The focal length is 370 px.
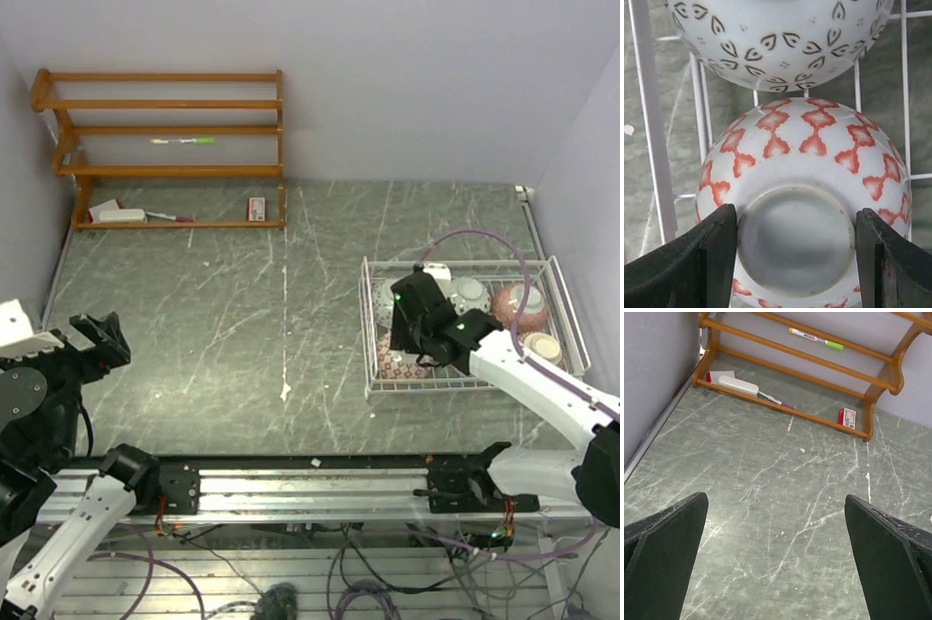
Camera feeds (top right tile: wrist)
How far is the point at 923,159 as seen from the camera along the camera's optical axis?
0.781ft

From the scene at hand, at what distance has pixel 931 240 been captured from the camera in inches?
9.64

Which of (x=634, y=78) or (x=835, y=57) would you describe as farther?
(x=634, y=78)

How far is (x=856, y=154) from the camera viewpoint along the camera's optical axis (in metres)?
0.16

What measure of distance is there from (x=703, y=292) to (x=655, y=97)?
13.3 centimetres

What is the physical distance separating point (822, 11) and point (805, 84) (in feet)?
0.14

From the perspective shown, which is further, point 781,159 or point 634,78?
point 634,78

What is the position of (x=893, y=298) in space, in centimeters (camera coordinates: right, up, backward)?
(2.5, -3.1, -7.7)

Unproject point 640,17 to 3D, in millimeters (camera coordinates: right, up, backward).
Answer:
(-68, 67, -193)

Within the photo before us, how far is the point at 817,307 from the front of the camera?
165 mm

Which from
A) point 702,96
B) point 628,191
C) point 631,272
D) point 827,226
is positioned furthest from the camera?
point 628,191

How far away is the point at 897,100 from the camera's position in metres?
0.23

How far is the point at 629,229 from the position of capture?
0.880 feet

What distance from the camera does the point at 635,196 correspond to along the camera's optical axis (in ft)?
0.87

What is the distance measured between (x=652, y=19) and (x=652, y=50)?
58 mm

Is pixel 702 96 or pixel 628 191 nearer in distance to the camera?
pixel 702 96

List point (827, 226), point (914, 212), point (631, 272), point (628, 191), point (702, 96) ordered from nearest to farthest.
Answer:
point (631, 272) < point (827, 226) < point (702, 96) < point (914, 212) < point (628, 191)

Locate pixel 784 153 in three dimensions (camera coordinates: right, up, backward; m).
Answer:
(0.003, 0.000, -0.157)

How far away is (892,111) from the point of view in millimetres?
236

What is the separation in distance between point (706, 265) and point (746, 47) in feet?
0.31

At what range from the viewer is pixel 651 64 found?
199mm

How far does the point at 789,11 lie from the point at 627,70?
0.15 metres

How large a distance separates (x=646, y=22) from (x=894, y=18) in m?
0.14
